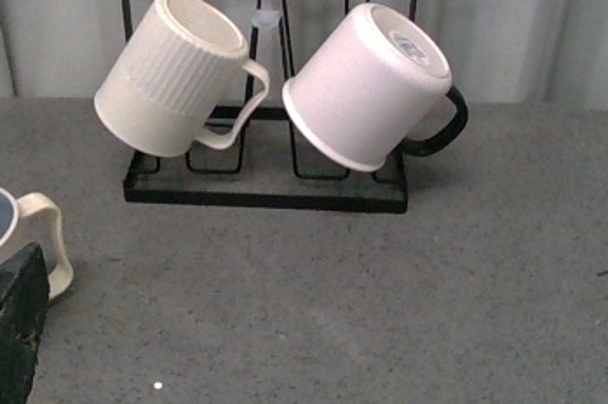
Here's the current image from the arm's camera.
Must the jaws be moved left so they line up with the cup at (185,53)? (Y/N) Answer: Y.
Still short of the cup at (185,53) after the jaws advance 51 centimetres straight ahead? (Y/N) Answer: N.
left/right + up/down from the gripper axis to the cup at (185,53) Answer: Left by 6.1 centimetres, down by 13.4 centimetres.
